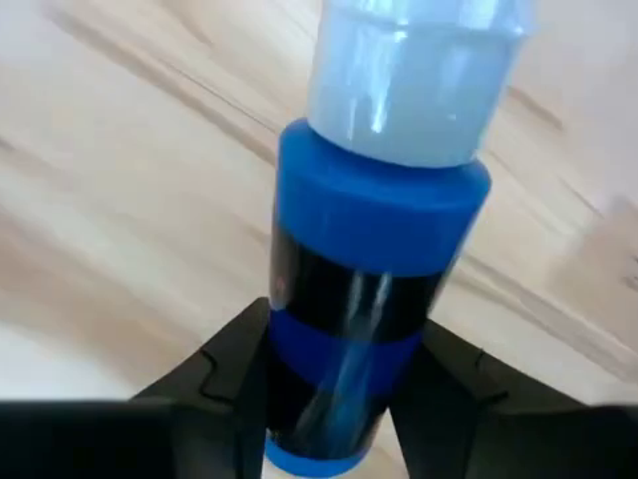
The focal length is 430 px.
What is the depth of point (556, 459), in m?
0.04
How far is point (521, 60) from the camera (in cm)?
15.3
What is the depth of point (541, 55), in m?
0.15
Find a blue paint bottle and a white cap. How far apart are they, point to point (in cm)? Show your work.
Blue paint bottle: at (384, 178), depth ≈ 6.2 cm
White cap: at (414, 55), depth ≈ 6.3 cm
Gap in the image plane ≈ 1.9 cm
Depth gap = 6.3 − 6.2 = 0.1 cm
Straight-line distance = √(gap in the image plane² + depth gap²) = √(1.9² + 0.1²) = 1.9 cm
